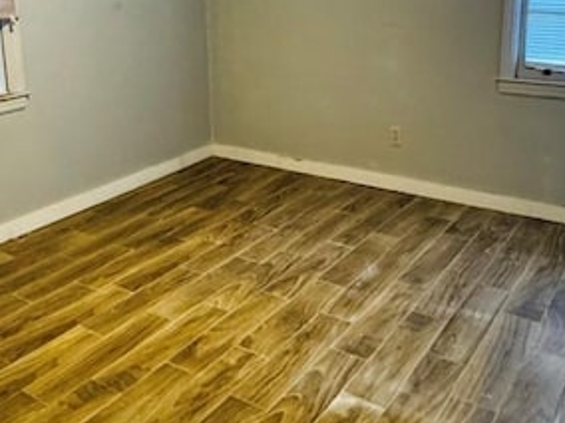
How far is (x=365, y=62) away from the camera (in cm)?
392

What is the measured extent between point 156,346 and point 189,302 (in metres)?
0.33

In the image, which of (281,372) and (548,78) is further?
(548,78)

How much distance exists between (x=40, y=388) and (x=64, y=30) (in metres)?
2.01

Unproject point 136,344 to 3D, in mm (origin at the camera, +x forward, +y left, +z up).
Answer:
(2544, 576, -505)

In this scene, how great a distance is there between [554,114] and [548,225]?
0.61 meters

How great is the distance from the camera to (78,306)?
280cm

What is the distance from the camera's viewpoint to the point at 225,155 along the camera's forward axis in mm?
4763

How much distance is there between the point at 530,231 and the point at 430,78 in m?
1.02

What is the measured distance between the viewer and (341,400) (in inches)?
88.6

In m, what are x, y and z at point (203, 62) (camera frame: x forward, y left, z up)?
(4.49, 0.58, 1.11)

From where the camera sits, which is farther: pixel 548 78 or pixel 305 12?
pixel 305 12

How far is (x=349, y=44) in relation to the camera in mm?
3941

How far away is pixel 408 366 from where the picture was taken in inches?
95.3

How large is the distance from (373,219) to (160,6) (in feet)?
6.39

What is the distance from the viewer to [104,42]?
3663mm

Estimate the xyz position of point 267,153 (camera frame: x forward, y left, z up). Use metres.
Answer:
(4.56, 0.11, 0.44)

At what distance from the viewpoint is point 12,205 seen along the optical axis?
3.41m

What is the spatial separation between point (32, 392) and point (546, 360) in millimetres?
1844

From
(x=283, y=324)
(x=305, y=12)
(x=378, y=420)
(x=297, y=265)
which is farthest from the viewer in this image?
(x=305, y=12)

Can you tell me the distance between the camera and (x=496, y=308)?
278 cm

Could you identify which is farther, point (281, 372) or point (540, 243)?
point (540, 243)

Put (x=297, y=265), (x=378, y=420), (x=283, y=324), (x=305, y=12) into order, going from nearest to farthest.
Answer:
1. (x=378, y=420)
2. (x=283, y=324)
3. (x=297, y=265)
4. (x=305, y=12)
